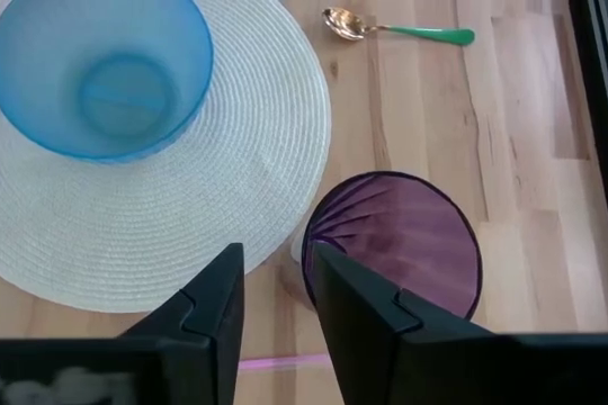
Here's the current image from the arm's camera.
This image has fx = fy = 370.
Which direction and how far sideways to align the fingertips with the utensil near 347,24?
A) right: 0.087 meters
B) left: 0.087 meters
A)
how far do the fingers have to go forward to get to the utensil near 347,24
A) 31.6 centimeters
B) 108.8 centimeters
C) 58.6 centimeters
A)
